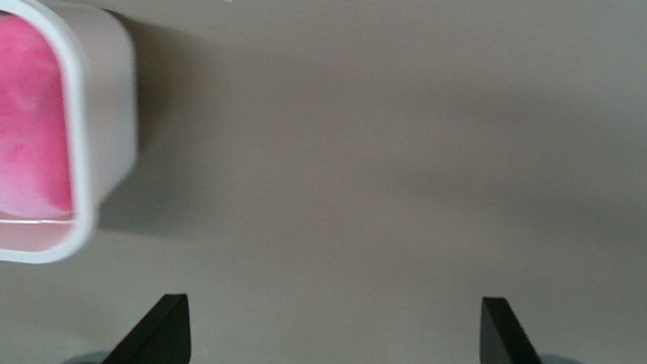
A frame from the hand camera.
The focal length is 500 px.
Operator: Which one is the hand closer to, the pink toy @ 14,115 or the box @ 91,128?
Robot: the box
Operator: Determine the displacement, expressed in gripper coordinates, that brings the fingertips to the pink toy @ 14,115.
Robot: left 12.2 inches, up 1.6 inches, forward 11.3 inches
